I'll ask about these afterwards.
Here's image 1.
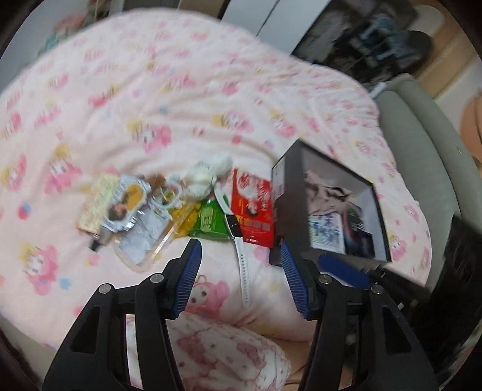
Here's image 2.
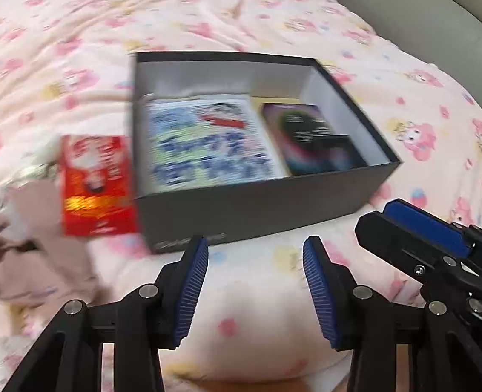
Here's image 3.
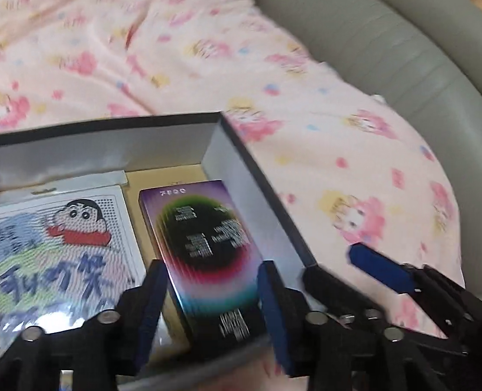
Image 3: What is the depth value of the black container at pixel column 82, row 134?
222 millimeters.
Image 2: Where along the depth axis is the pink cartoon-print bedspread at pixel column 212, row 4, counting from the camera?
599 millimeters.
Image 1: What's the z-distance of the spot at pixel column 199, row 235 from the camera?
277 millimeters.
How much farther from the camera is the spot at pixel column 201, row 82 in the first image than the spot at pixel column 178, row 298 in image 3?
212 millimeters.
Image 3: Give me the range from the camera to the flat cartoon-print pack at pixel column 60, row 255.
193 millimeters.
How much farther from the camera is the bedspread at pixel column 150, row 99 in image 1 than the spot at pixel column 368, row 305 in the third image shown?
246 millimeters.
